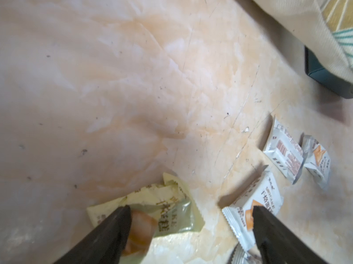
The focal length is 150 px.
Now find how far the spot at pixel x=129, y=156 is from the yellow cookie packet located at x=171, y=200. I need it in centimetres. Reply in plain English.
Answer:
Measured in 3D, the distance from the yellow cookie packet located at x=171, y=200 to the spot at pixel x=129, y=156 is 4.6 centimetres.
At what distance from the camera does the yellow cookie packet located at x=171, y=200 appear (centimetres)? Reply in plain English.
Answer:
The depth of the yellow cookie packet located at x=171, y=200 is 10.9 centimetres.
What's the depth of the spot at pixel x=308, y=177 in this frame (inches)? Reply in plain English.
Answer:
From the viewpoint of this photo, the spot at pixel x=308, y=177 is 9.1 inches away.
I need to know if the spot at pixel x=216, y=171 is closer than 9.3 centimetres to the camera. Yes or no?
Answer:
no
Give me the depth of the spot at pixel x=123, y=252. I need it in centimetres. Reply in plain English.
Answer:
The z-distance from the camera to the spot at pixel x=123, y=252 is 9.4 centimetres.
